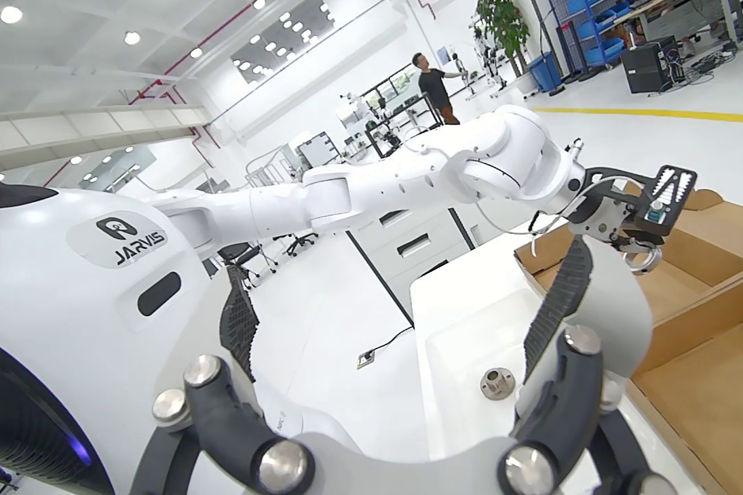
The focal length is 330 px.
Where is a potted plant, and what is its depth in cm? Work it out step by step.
Pixel: (503, 20)
Endpoints: (493, 36), (522, 18)
Size in the image = √((522 - 493)² + (36 - 18)²) = 34 px
Actual size ≈ 44.4 cm
Depth = focal length · actual size / size in the image = 330 · 44.4 / 34 = 430.9 cm
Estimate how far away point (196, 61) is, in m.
5.807
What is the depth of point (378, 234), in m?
1.146
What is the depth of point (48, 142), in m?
4.335
